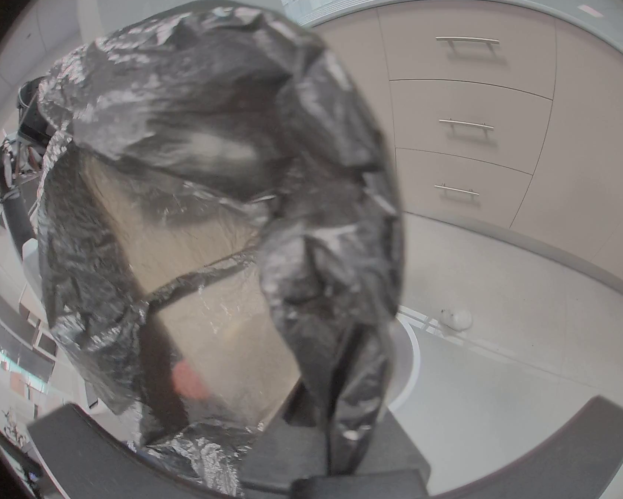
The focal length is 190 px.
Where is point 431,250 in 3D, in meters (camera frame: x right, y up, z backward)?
(0.462, -0.002, -0.653)

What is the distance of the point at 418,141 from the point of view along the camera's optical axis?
50.4 centimetres

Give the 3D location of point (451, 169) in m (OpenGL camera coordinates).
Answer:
(0.445, 0.260, -0.495)

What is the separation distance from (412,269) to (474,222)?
331 mm

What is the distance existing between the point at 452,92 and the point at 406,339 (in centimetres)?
61.2

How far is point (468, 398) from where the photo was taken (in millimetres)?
325

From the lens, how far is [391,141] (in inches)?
22.46

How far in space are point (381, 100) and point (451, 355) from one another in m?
0.792

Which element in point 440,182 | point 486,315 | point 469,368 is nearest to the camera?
point 469,368

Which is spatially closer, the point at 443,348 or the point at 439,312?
the point at 443,348

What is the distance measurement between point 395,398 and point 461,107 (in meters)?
0.682

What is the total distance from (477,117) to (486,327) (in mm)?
605

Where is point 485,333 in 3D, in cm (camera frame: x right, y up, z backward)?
(51.3, -25.3, -40.7)

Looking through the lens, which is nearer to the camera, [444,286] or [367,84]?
[367,84]

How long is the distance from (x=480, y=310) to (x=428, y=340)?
20.2cm

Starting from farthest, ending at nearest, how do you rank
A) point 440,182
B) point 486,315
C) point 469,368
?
point 440,182 → point 486,315 → point 469,368

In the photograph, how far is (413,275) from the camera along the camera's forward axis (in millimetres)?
618

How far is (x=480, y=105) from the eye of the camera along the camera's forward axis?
306 millimetres

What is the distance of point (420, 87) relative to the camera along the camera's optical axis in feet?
1.245

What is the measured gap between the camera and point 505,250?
529 millimetres

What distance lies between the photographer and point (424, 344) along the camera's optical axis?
46.5 cm

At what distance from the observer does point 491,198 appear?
45.1cm

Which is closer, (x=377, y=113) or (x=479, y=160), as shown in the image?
(x=479, y=160)
